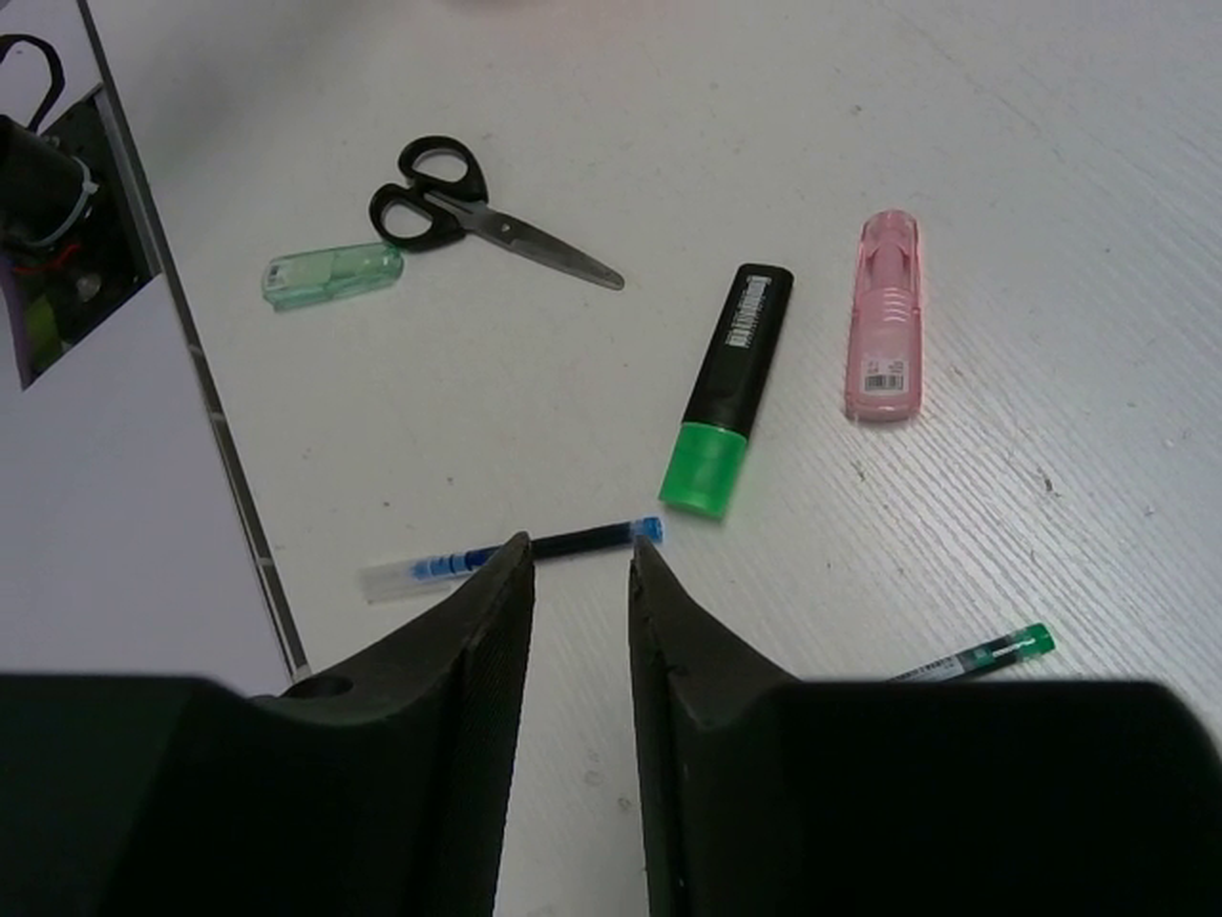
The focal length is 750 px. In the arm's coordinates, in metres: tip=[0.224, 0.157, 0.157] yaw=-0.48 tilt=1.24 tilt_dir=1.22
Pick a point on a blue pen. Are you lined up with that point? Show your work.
Blue pen: pixel (430, 566)
Going straight down, the gripper lands at: (726, 634)
Gap right in the picture ~ -0.127 m
Gap up in the picture ~ 0.032 m
Picture right, in the arm's axes = (cos(yaw), sin(yaw)) = (cos(-0.48), sin(-0.48)) = (0.887, -0.462)
Picture up, in the arm's axes = (-sin(yaw), cos(yaw)) = (0.462, 0.887)
Move = gap right * picture right + gap up * picture up = -0.127 * (0.887, -0.462) + 0.032 * (0.462, 0.887) = (-0.098, 0.087) m
Target = tip + move = (0.224, 0.157) + (-0.098, 0.087) = (0.126, 0.244) m
Distance to move = sqrt((-0.098)**2 + 0.087**2) = 0.131 m
Lined up (within 0.02 m)? 0.131 >= 0.02, so no
